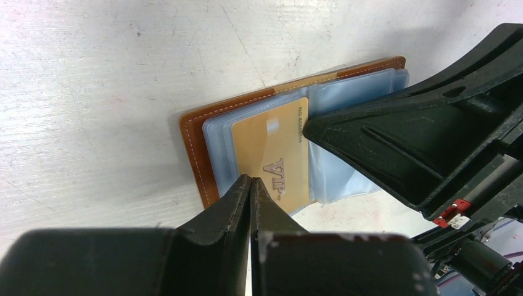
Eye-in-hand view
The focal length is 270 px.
**Question:** What is the distance between the camera and the tan-gold credit card at (271, 147), in inches? A rough figure will do. Digits only.
**Answer:** 7

**Question:** Left or right of the claw is the tan-gold credit card at (271, 147)?
**Answer:** right

**Question:** How far ahead of your fingertips is the wallet at (193, 118), counting only the way the gripper faces, in inches? A rough figure will do. Digits only.
**Answer:** 1

**Question:** The wallet at (193, 118), relative to the gripper: left side or right side?
**Answer:** left

